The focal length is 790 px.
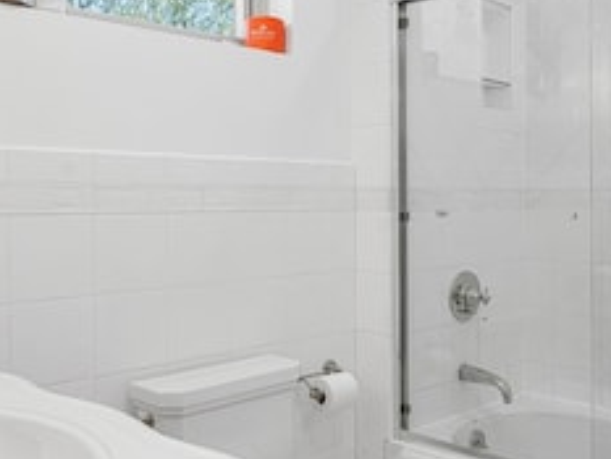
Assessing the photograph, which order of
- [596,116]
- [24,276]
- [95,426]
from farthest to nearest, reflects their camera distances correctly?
[596,116], [24,276], [95,426]

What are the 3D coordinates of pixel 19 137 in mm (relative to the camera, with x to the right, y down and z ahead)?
(-596, -197, 1754)

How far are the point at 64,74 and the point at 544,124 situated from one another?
50.5 inches

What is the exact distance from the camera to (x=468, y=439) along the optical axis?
226 centimetres

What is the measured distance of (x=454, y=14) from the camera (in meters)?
2.25

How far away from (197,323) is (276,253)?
1.01 ft

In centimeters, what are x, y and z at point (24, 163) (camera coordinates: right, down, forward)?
(-58, -14, 174)

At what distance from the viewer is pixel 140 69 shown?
1.94 m

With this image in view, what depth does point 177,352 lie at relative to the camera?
2.00 meters

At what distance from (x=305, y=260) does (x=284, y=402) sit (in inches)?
17.7

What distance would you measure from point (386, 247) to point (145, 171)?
2.55 feet

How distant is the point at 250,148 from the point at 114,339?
618mm

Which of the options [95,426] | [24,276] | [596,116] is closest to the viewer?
[95,426]

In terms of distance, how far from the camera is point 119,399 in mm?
1886

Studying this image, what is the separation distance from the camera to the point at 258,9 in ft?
7.65

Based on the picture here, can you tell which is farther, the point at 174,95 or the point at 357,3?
the point at 357,3

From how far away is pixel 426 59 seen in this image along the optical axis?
90.8 inches

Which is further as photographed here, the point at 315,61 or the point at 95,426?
the point at 315,61

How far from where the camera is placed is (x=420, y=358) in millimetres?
2351

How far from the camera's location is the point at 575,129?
2139 millimetres

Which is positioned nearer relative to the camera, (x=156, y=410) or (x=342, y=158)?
(x=156, y=410)

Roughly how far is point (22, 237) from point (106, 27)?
0.52m

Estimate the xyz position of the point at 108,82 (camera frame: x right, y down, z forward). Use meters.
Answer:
(-0.45, -0.34, 1.89)
